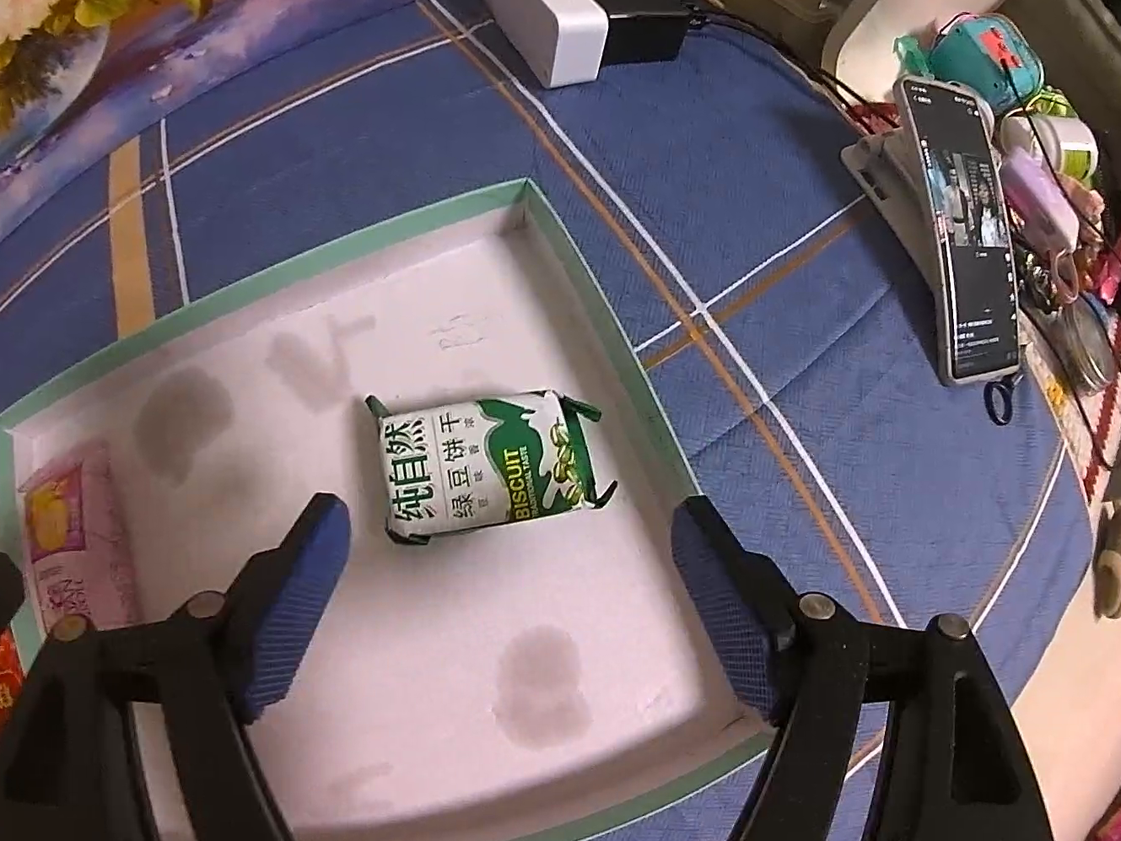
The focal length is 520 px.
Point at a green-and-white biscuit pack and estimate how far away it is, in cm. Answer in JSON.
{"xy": [489, 466], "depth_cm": 16.0}
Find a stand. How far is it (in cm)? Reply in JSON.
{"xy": [899, 183], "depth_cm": 22.8}
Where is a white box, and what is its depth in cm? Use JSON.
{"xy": [548, 7], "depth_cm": 21.7}
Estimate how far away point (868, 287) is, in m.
0.213
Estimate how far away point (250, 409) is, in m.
0.195
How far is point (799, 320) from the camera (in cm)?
20.7
